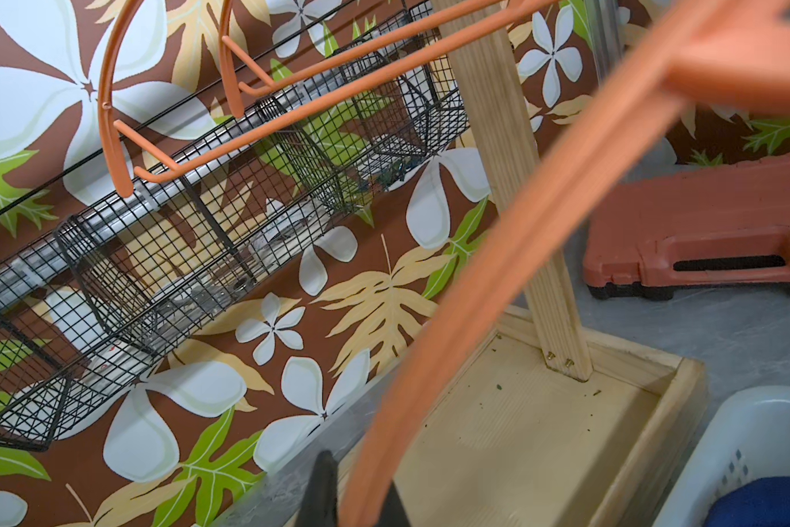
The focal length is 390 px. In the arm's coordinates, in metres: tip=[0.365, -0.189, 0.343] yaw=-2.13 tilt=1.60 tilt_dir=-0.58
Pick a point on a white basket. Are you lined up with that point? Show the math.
White basket: pixel (780, 430)
Where the gripper would land if lowered vertically: below the image
Gap right in the image ~ 0.204 m
Gap up in the image ~ 0.119 m
Image right, in the arm's axes = (cos(yaw), sin(yaw)) = (cos(-2.13), sin(-2.13)) = (-0.531, -0.848)
Image up, in the arm's axes = (-sin(yaw), cos(yaw)) = (0.848, -0.531)
Move = gap right * image right + gap up * image up = 0.204 * (-0.531, -0.848) + 0.119 * (0.848, -0.531) = (-0.007, -0.236) m
Goal = tip + move = (0.365, -0.189) + (-0.007, -0.236) = (0.358, -0.425) m
Distance to move = sqrt((-0.007)**2 + (-0.236)**2) = 0.236 m
Lined up (within 0.02 m)? 0.236 >= 0.02, so no
